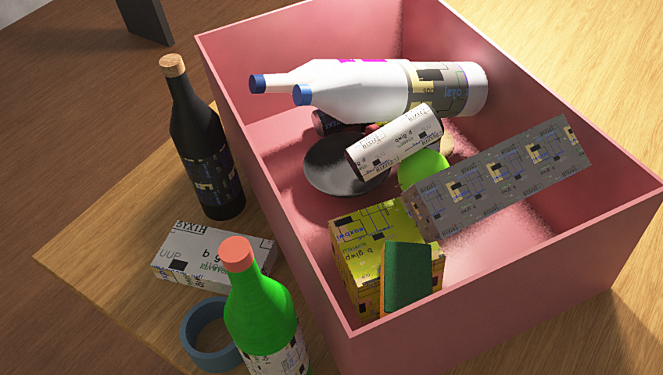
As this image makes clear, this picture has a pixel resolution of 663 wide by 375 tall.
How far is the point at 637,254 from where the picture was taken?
2.588 ft

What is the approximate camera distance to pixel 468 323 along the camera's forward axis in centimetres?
61.4

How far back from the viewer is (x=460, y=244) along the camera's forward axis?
2.702 ft

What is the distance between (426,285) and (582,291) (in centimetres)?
23.3

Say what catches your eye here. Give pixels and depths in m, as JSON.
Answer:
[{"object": "box", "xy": [494, 179], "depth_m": 0.619}, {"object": "bottle", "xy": [261, 316], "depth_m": 0.539}, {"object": "bowl", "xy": [336, 169], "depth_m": 0.947}]

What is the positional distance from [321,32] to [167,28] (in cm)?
162.7

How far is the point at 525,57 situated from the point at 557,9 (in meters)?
0.206

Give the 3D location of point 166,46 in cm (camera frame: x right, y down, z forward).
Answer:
(-76.1, -65.0, 244.0)

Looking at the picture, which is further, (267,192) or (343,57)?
(343,57)

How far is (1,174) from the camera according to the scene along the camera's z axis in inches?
77.59

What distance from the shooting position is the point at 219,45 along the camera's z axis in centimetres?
90.9

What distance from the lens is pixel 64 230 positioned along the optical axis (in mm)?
918

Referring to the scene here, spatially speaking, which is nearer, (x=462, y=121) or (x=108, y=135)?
(x=462, y=121)

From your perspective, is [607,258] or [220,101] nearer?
[607,258]

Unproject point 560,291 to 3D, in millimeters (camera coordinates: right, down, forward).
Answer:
(292, 133, 676)

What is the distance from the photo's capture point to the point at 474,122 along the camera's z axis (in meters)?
0.930

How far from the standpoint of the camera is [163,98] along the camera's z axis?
2.188 m

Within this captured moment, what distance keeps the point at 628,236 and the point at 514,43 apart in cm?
63.7
